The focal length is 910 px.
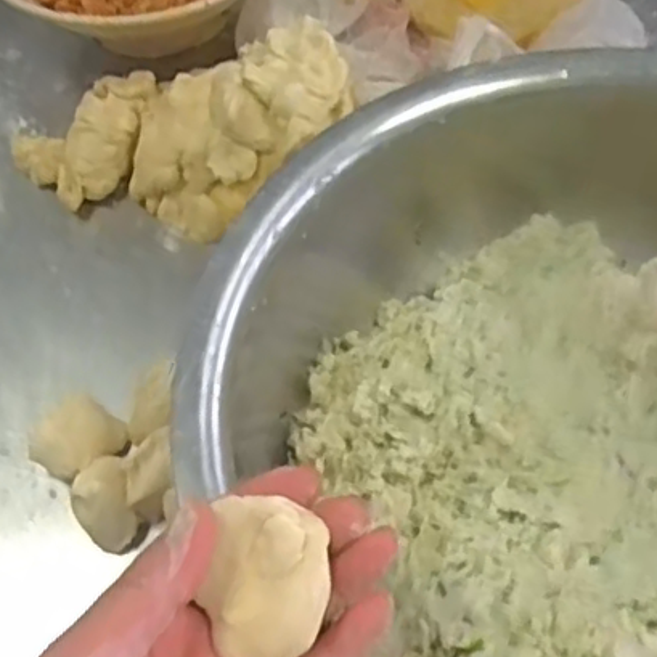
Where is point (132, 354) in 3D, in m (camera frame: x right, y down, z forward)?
(-0.114, 0.015, 0.527)

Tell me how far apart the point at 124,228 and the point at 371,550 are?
0.326 meters

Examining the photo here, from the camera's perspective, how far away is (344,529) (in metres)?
0.307

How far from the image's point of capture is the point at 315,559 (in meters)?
0.302

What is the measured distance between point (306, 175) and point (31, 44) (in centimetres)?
30.8

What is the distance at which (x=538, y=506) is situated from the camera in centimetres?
39.8

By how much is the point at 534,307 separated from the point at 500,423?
7.3 centimetres

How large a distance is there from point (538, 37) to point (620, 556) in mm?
342

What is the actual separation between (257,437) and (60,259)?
206 mm

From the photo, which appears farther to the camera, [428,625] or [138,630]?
[428,625]

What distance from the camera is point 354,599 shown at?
30.9 centimetres

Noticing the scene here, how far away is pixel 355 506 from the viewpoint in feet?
1.009

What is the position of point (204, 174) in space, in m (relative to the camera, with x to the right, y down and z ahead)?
(-0.074, -0.092, 0.540)

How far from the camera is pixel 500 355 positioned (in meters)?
0.446

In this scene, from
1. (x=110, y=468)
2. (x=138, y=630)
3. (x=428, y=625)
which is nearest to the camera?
(x=138, y=630)

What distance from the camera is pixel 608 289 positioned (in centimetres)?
45.4

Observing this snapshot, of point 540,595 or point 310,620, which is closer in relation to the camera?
point 310,620

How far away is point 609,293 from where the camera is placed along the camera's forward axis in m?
0.453

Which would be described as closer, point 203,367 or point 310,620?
point 310,620

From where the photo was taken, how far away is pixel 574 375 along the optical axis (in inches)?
17.11

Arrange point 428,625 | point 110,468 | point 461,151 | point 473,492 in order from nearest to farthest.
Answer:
point 428,625
point 473,492
point 110,468
point 461,151

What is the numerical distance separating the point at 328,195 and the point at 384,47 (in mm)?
183

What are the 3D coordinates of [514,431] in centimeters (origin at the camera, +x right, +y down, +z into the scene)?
(8.4, 4.6, 41.3)
